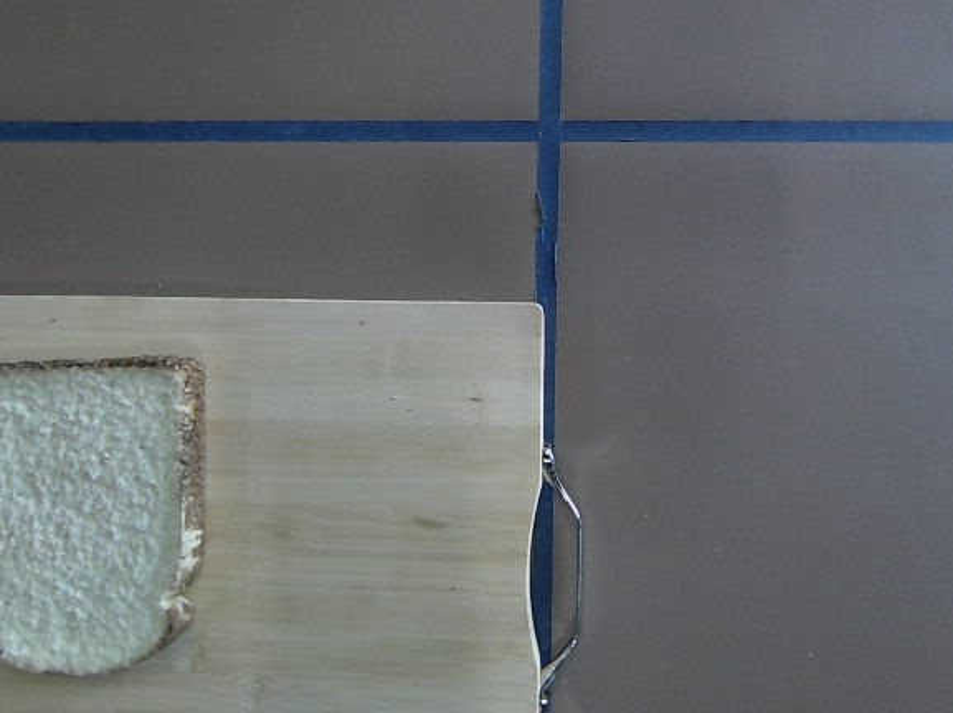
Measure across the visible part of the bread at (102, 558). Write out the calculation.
Actual size ≈ 14.1 cm
Endpoints: (102, 360), (102, 672)
Size in pixels = 672 − 360 = 312 px
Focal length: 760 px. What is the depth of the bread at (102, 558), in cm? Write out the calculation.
Depth = focal length × actual size ÷ size in pixels = 760 × 14.1 ÷ 312 = 34.3 cm
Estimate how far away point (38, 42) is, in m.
0.37
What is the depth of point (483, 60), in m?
0.36
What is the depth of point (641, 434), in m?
0.35
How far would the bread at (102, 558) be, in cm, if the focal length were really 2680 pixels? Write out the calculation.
Depth = focal length × actual size ÷ size in pixels = 2680 × 14.1 ÷ 312 = 121.1 cm
